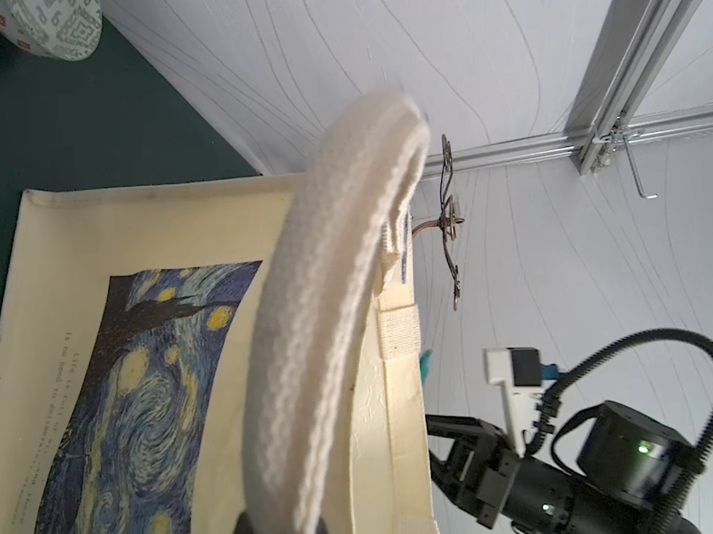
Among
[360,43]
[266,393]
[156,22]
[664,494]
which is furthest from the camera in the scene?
[360,43]

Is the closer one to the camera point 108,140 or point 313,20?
point 108,140

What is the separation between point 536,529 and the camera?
0.448 m

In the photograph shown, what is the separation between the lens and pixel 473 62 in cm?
70.7

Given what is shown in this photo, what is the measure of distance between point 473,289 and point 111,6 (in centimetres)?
71.0

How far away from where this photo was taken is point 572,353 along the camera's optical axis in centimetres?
88.2

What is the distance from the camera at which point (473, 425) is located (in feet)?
1.549

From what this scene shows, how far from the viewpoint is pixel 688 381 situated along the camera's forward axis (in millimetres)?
839

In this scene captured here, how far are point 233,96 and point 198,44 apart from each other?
0.118 metres

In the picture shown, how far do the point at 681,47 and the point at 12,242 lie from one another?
0.814 m

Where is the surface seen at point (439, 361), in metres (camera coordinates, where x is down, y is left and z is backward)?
(0.159, -0.141, -0.920)

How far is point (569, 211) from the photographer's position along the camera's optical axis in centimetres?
93.2

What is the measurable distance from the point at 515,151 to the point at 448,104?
0.672 ft

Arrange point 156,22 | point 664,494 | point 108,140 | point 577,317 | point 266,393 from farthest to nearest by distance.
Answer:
point 577,317 → point 156,22 → point 108,140 → point 664,494 → point 266,393

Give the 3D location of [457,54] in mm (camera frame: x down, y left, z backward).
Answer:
(-265, -127, -689)

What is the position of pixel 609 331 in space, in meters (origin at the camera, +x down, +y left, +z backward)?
(0.099, -0.401, -0.877)

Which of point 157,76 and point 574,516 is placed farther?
point 157,76

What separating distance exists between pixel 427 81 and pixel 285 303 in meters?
0.723

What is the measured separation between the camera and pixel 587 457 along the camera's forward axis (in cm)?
44.7

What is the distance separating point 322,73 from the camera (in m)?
0.691

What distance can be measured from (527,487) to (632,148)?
0.690 m

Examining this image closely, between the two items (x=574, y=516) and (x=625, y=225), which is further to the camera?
(x=625, y=225)

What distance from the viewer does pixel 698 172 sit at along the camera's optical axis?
2.953ft
